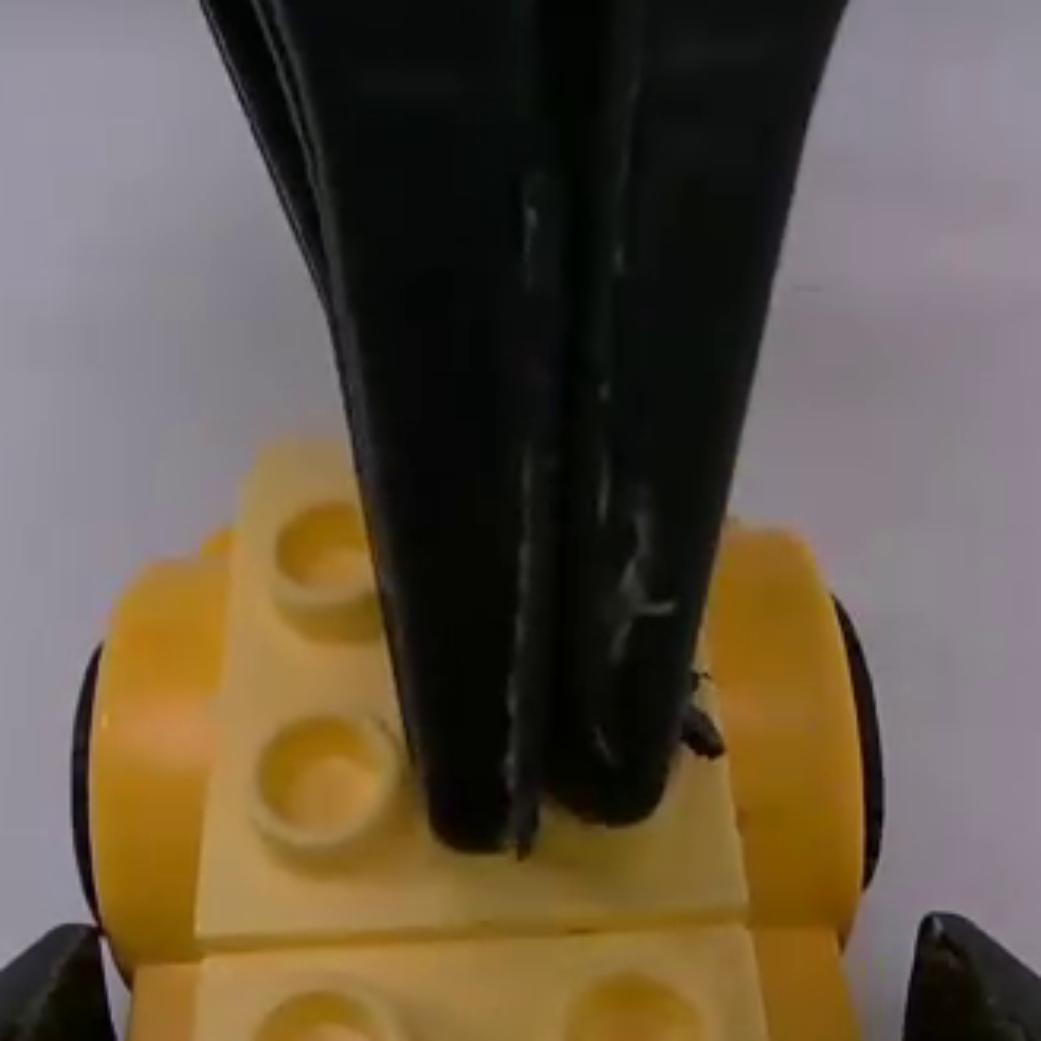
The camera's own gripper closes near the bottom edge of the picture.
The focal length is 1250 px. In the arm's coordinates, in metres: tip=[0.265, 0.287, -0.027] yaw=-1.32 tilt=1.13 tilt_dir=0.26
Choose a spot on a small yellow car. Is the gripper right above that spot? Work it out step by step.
Small yellow car: at (309, 858)
Going straight down, the gripper lands at: (517, 994)
Error right in the picture ≈ -0.011 m
Error up in the picture ≈ -0.002 m
Picture right, in the arm's axes = (cos(yaw), sin(yaw)) = (cos(-1.32), sin(-1.32)) = (0.248, -0.969)
Picture up, in the arm's axes = (-sin(yaw), cos(yaw)) = (0.969, 0.248)
Move = error right * picture right + error up * picture up = -0.011 * (0.248, -0.969) + (-0.002) * (0.969, 0.248) = (-0.005, 0.010) m
Goal = tip + move = (0.265, 0.287) + (-0.005, 0.010) = (0.260, 0.297) m
Length of the move = sqrt((-0.005)^2 + 0.010^2) = 0.011 m
Lined up (within 0.02 m)? 0.011 < 0.02, so yes
